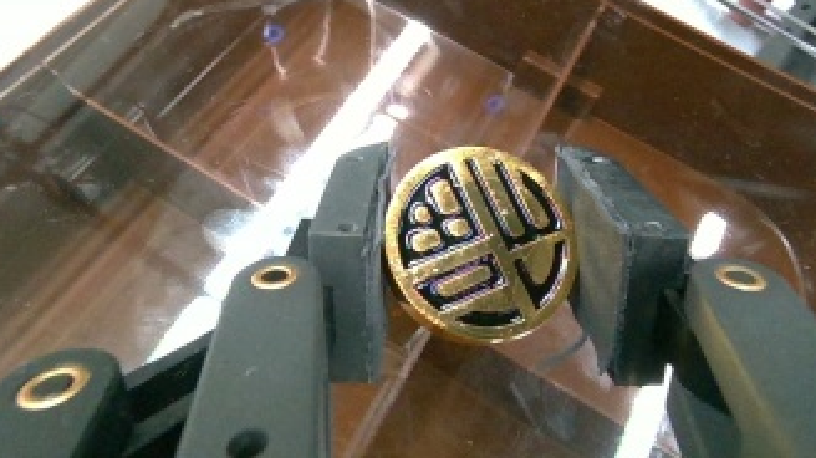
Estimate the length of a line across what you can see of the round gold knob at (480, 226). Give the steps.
Actual size ≈ 3.3 cm
Endpoints: (480, 148), (480, 344)
Apparent size = 344 − 148 = 196 px
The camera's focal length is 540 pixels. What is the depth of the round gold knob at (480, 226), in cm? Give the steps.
Distance = focal length × actual size ÷ apparent size = 540 × 3.3 ÷ 196 = 9.1 cm
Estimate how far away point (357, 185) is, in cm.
8.7
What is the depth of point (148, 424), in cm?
6.1
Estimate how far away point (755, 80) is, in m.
0.181
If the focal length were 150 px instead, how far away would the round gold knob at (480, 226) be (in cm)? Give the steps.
Distance = focal length × actual size ÷ apparent size = 150 × 3.3 ÷ 196 = 2.5 cm
